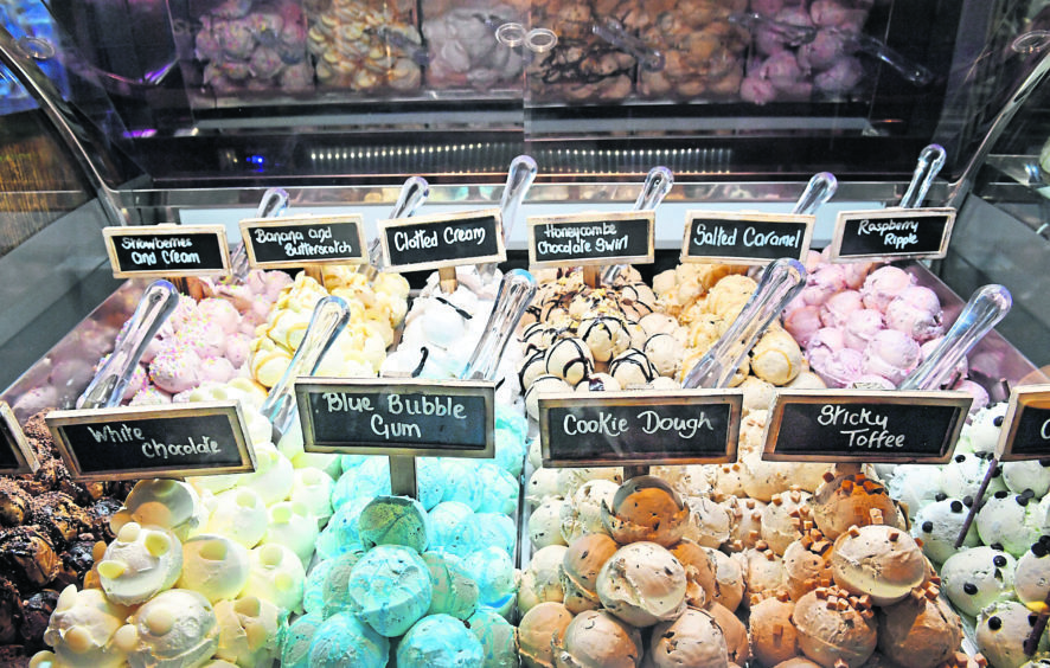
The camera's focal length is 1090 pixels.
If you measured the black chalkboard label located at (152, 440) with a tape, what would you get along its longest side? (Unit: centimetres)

10.6

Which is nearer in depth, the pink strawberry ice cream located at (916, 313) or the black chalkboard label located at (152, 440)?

black chalkboard label

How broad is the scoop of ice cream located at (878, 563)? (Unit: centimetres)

5.0

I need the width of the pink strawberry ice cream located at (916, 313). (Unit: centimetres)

4.8

